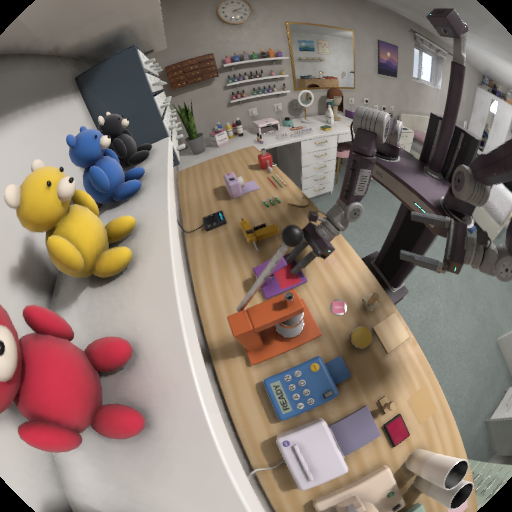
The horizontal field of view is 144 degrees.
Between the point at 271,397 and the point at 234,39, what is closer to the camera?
the point at 271,397

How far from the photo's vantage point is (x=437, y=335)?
40.88 inches

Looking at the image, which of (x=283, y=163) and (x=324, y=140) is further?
(x=283, y=163)

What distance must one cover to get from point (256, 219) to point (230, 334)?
49.2 centimetres

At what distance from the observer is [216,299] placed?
67.0 centimetres

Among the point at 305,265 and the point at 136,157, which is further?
the point at 305,265

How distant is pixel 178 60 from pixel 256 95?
78.4cm

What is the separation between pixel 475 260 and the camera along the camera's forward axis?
0.245 m

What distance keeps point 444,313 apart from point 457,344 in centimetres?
29.8

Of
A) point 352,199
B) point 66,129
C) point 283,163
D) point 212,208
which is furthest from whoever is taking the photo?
point 283,163

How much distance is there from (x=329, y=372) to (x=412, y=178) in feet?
2.225

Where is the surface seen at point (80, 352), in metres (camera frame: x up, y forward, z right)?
(-0.053, 0.074, -0.097)

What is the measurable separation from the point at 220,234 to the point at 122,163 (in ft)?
1.961

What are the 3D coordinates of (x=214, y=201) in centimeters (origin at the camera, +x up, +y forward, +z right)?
(27.8, 99.9, -21.2)

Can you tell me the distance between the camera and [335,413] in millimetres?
401

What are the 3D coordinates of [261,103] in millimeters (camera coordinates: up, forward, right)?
(1481, 1593, 53)

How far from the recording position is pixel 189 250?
0.824 metres

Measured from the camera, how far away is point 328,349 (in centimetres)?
51.5

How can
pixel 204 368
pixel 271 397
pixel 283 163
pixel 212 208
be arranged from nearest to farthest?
1. pixel 204 368
2. pixel 271 397
3. pixel 212 208
4. pixel 283 163

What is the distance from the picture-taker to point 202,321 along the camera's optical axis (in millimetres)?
628

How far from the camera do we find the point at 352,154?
43.2 centimetres

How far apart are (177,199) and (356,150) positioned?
38.75 inches

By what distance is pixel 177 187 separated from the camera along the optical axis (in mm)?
1229
